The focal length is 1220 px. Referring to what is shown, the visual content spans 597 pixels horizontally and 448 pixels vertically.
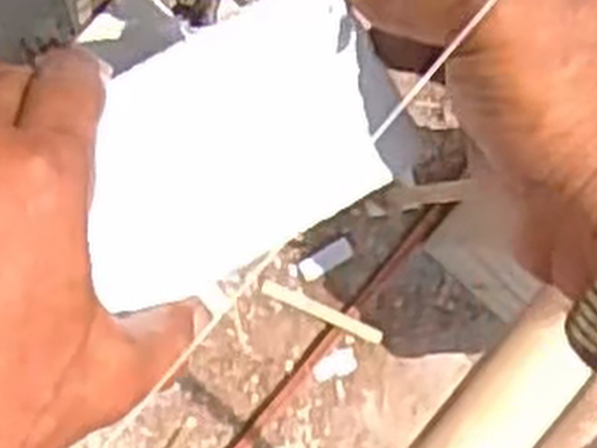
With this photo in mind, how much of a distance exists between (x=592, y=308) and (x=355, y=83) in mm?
108

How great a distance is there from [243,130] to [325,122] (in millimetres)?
27

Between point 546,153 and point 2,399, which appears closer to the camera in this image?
point 2,399

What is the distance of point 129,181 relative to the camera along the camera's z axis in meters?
0.385

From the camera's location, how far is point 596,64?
0.338 meters

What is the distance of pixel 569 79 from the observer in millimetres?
338

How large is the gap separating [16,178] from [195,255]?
9.2 cm

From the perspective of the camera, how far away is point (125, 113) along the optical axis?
38.6 cm

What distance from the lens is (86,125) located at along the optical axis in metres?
0.342

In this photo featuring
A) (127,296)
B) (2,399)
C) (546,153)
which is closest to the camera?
(2,399)

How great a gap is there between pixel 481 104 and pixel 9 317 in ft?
0.476

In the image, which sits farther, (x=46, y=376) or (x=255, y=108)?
(x=255, y=108)

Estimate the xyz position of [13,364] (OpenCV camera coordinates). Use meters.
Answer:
(-0.073, 0.036, 0.311)

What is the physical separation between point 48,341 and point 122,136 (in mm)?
90

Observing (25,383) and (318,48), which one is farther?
(318,48)

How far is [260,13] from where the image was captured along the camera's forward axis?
15.47 inches

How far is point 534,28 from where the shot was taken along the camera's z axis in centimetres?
34.1

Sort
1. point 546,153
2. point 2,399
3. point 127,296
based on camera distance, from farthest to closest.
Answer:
point 127,296 > point 546,153 > point 2,399

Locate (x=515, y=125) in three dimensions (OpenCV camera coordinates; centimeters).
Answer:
(6.1, -2.8, 34.4)

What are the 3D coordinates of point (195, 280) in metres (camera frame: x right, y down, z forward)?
(-0.033, 0.018, 0.391)

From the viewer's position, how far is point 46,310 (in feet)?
1.040

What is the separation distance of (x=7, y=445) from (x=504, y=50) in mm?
172

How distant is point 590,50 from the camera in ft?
1.113
